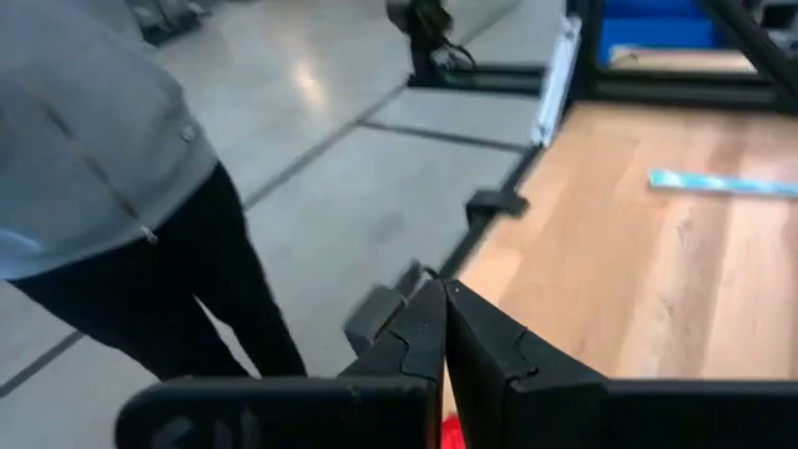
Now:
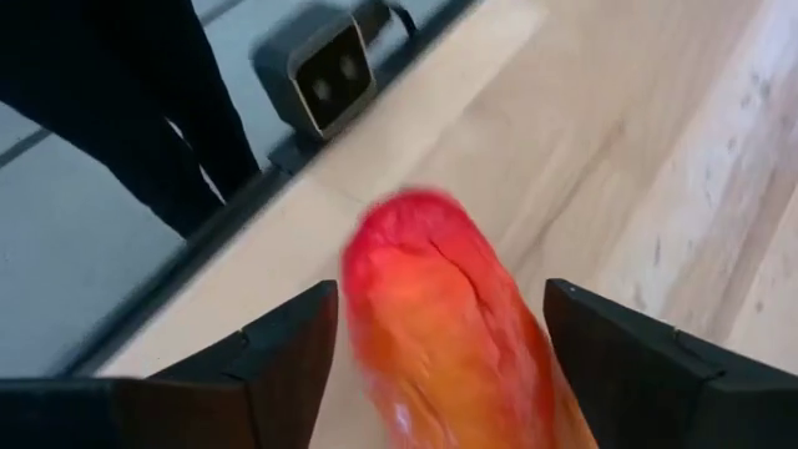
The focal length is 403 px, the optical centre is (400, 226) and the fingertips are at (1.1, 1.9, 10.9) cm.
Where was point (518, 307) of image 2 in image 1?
out of view
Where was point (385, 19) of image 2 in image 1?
[417, 278]
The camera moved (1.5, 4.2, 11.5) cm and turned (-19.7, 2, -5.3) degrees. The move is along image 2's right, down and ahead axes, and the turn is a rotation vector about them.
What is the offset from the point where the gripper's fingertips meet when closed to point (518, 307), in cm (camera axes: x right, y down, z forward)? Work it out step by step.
In image 1: out of view, so can't triangulate
Estimated depth ≈ 10.5 cm
Right of the camera = (x - centre x) * depth / focal length = (518 - 400) * 10.5 / 403 = 3.1 cm
Down from the camera = (y - centre y) * depth / focal length = (307 - 226) * 10.5 / 403 = 2.1 cm
Offset = (right, down, depth) - fingertips = (3.1, 2.1, 10.5) - (1.1, 1.9, 10.9) = (2.0, 0.2, -0.4) cm
Would the fingertips close on that exact spot? maybe
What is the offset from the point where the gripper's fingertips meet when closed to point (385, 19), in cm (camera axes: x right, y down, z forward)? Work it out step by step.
In image 1: (417, 278)
Lens distortion: small
Without the rotation = (417, 278) rotated by (19.7, -2, 5.3) degrees = (405, 139)
Disparity in y = 139 - 19 = 120 px
Pixels from centre = 139 - 226 = -87 px
Depth = (focal length * move down - pixels from centre * move ahead) / disparity = (403 * 4.2 - (-87) * 11.5) / 120 = (1692.6 - (-1000.5)) / 120 = 2693.1 / 120 = 22.4 cm
Right of the camera = (x - centre x) * depth / focal length = (385 - 400) * 22.4 / 403 = -0.8 cm
Down from the camera = (y - centre y) * depth / focal length = (19 - 226) * 22.4 / 403 = -11.5 cm
Offset = (right, down, depth) - fingertips = (-0.8, -11.5, 22.4) - (1.1, 1.9, 10.9) = (-1.9, -13.4, 11.5) cm
Would the fingertips close on that exact spot? no
